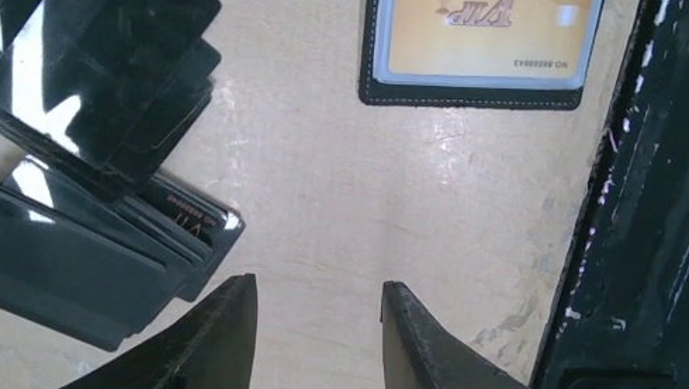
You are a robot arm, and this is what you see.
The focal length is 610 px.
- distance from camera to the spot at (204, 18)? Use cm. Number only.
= 24.6
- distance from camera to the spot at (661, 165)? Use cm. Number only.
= 30.0
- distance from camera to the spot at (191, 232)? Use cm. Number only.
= 28.3
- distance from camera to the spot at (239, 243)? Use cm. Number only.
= 29.5
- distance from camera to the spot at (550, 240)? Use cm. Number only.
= 31.7
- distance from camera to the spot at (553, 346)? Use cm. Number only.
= 34.5
